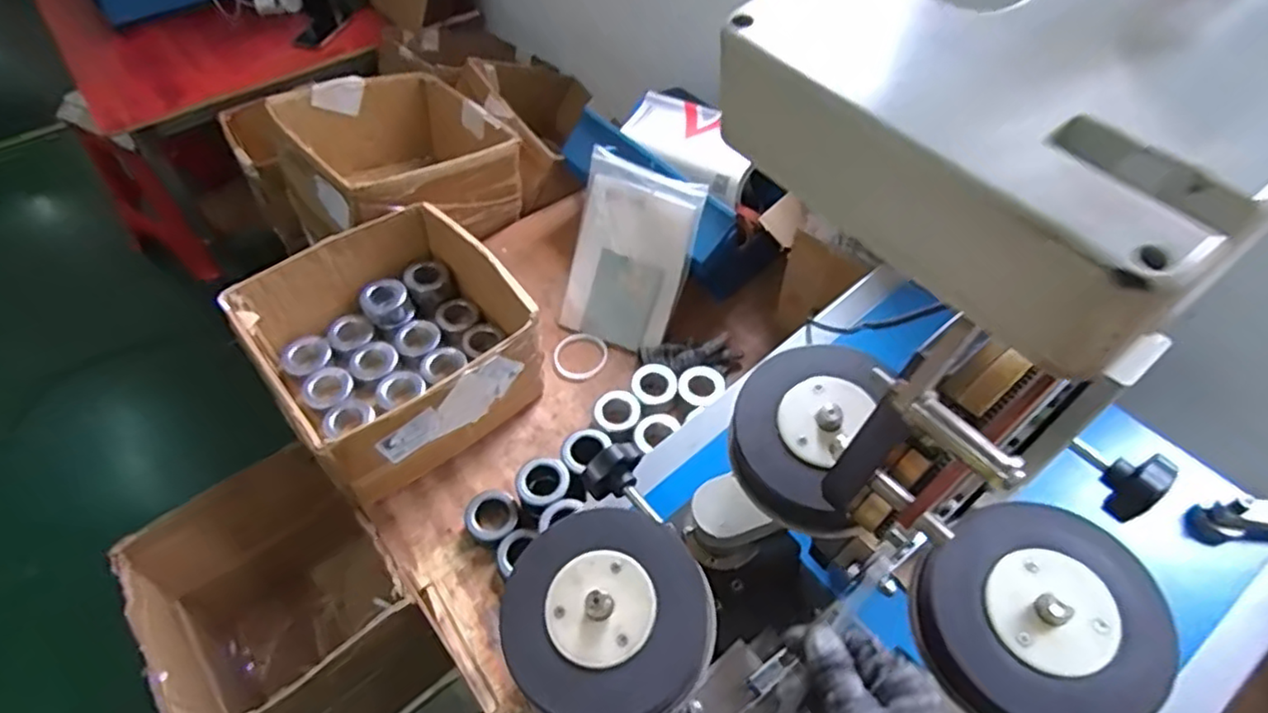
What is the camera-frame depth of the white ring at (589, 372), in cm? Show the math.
Opposite edges: (551, 357), (608, 357)
Real size parallel to the image plane ≈ 9.1 cm
Size in the image = 608 − 551 = 57 px
Focal length ≈ 660 px
Depth = focal length × real size ÷ size in the image = 660 × 9.1 ÷ 57 = 105.4 cm
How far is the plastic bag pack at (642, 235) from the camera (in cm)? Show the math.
Opposite edges: (652, 171), (608, 343)
Real size parallel to the image plane ≈ 27.5 cm
Size in the image = √((652 − 608)² + (343 − 171)²) = 178 px
Depth = focal length × real size ÷ size in the image = 660 × 27.5 ÷ 178 = 102.0 cm
